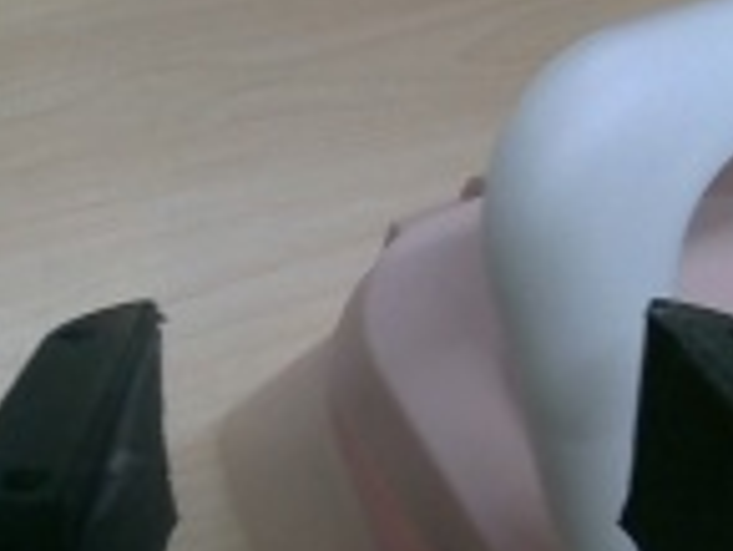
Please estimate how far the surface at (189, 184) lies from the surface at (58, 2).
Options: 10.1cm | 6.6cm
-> 6.6cm
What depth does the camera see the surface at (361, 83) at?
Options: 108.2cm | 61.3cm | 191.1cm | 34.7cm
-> 34.7cm
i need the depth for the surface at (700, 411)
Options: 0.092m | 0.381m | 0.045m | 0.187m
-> 0.092m
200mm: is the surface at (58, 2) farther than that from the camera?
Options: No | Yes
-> Yes
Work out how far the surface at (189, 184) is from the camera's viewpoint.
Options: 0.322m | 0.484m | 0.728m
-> 0.322m
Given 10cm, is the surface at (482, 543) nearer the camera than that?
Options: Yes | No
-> No
